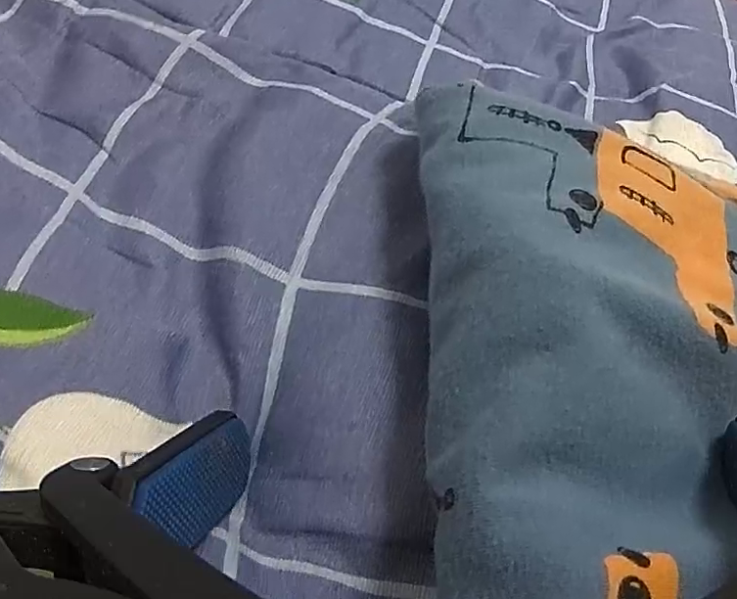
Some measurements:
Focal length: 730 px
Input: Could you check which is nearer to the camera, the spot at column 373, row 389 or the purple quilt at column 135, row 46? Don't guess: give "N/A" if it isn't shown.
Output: the spot at column 373, row 389
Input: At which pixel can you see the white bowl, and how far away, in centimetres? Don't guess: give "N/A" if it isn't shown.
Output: N/A
